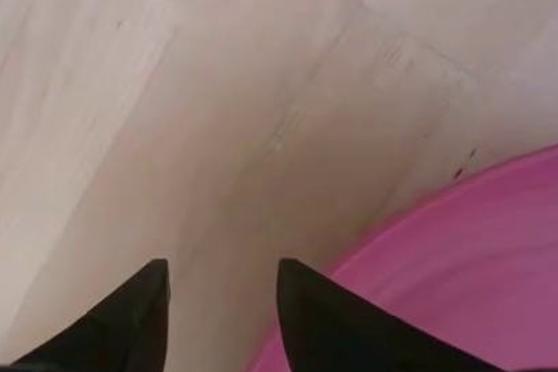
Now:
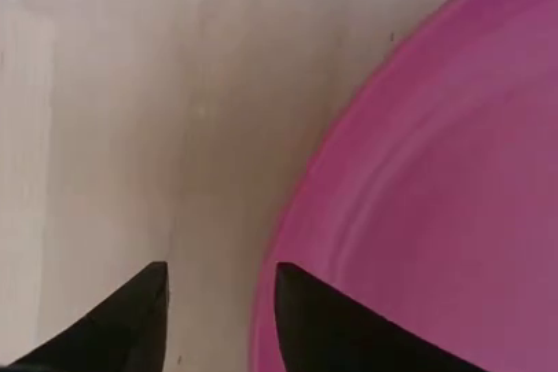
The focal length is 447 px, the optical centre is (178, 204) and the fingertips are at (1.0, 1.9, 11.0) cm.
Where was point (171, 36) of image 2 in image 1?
[279, 66]
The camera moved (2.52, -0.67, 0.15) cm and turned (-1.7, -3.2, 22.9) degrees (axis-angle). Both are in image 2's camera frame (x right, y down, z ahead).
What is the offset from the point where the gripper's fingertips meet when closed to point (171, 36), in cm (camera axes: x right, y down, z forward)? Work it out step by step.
Match in image 1: (279, 66)
Lens distortion: small
Without the rotation = (279, 66) rotated by (1.7, 3.2, -22.9) degrees = (240, 16)
Parallax in x = 240 - 171 = 69 px
Pixels from centre = 240 - 178 = 62 px
Depth = (focal length * move right - pixels from centre * move ahead) / parallax = (447 * 2.52 - 62 * 0.15) / 69 = (1126.44 - 9.3) / 69 = 1117.14 / 69 = 16.2 cm
Right of the camera = (x - centre x) * depth / focal length = (171 - 178) * 16.2 / 447 = -0.3 cm
Down from the camera = (y - centre y) * depth / focal length = (36 - 204) * 16.2 / 447 = -6.1 cm
From the fingertips = (right, down, depth) - fingertips = (-0.3, -6.1, 16.2) - (1.0, 1.9, 11.0) = (-1.3, -8.0, 5.2) cm
Is that point where the fingertips would close? no
